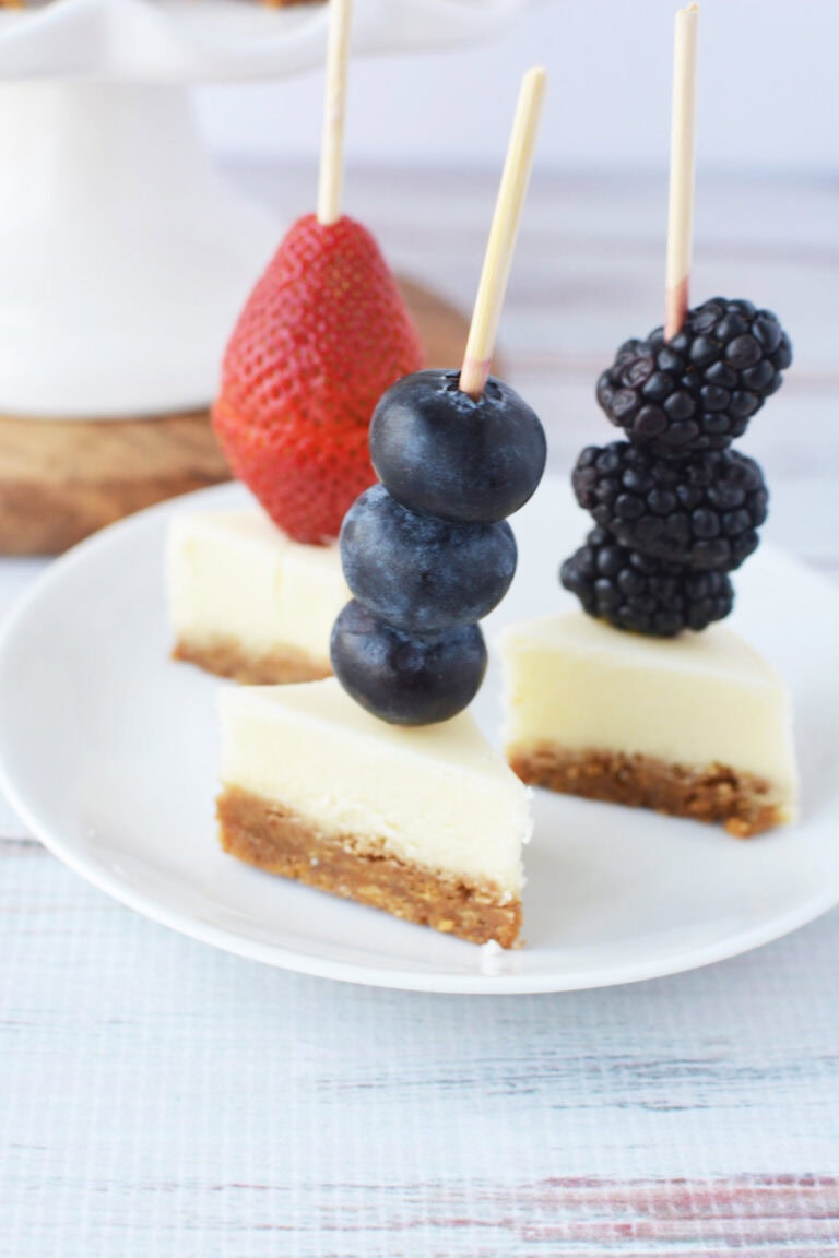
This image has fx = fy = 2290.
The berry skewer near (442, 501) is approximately 1.6 centimeters in width.
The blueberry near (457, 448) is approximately 1.9 centimeters in width.
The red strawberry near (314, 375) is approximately 2.5 centimeters in width.
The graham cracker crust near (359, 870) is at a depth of 26.6 centimeters.
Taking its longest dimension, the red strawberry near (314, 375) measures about 4.1 centimeters.
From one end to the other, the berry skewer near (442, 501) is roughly 7.2 centimeters.
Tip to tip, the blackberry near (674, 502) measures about 2.4 centimeters.
